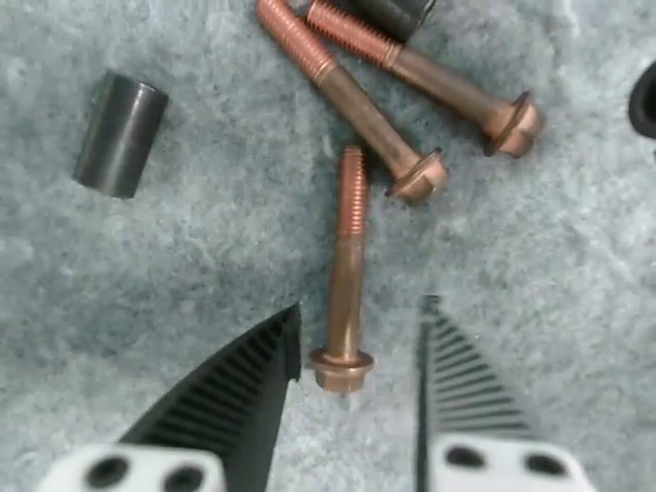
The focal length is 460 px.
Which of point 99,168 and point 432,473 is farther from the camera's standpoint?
point 99,168

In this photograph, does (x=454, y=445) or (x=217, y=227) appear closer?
(x=454, y=445)

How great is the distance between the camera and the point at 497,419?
8.1 cm

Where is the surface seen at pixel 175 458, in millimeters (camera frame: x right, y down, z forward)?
(-24, 34, 74)

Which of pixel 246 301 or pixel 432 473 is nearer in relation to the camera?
pixel 432 473

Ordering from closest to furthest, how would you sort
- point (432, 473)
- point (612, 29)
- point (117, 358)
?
point (432, 473) < point (612, 29) < point (117, 358)

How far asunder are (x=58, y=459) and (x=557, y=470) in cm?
15.8

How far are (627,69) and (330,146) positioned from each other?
0.271 feet

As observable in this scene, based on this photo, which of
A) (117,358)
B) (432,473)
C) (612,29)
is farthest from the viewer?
(117,358)

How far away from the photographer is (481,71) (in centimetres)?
12.7

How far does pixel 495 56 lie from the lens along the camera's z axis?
0.13m

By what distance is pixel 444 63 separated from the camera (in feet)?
0.42

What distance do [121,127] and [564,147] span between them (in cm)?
12.2

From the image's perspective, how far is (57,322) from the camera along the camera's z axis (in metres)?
0.15

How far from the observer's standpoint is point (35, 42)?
13.5cm

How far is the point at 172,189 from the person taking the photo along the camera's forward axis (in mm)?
139

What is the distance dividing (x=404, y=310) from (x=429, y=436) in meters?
0.06

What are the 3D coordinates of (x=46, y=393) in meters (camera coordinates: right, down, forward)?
(-0.093, 0.049, 0.153)

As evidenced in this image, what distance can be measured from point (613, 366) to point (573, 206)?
5.0 cm

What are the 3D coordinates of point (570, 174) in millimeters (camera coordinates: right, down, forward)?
(68, -20, 130)

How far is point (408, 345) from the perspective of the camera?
0.467 feet

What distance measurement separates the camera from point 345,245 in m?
0.13

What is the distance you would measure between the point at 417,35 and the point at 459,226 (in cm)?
5.4
